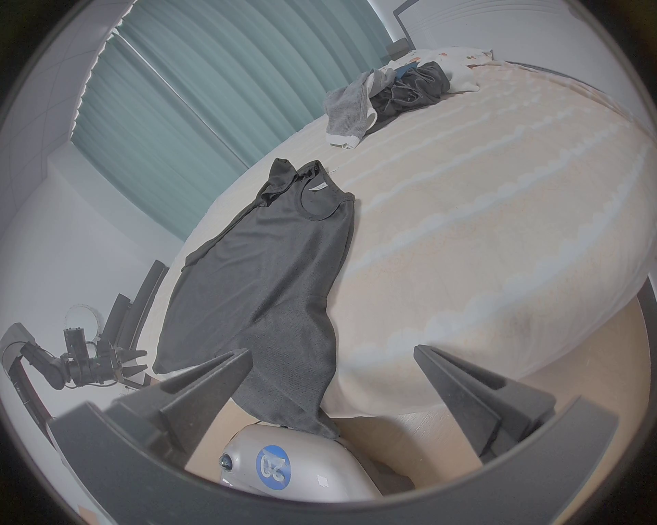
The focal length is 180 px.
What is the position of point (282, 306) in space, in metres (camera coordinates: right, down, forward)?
(-0.043, 0.041, 0.163)

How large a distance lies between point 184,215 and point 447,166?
2.71 m

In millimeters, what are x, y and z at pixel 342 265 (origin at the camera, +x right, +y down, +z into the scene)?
(15, 3, 171)

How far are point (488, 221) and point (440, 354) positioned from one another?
113 millimetres

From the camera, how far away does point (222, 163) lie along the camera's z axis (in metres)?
1.49

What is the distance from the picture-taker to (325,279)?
162mm

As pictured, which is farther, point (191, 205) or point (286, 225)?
point (191, 205)

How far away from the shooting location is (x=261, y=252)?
0.28m

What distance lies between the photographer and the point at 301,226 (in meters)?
0.25

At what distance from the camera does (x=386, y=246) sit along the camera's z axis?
0.509 ft

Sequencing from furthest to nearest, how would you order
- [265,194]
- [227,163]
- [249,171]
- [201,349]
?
[227,163] → [249,171] → [265,194] → [201,349]

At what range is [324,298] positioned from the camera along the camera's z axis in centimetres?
15.6

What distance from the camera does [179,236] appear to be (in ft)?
7.03

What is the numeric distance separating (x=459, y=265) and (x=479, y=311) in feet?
0.12

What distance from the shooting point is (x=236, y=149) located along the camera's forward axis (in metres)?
1.41

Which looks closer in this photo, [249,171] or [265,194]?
[265,194]

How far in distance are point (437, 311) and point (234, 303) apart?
256 millimetres

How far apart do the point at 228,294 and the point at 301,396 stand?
0.717 feet

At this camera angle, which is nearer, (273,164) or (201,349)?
(201,349)

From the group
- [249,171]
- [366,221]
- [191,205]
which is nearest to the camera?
[366,221]

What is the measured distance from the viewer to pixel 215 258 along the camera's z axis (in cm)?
41.2

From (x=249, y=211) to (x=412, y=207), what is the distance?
0.43 m

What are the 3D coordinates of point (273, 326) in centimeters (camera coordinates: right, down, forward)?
(-5.0, 5.9, 15.7)
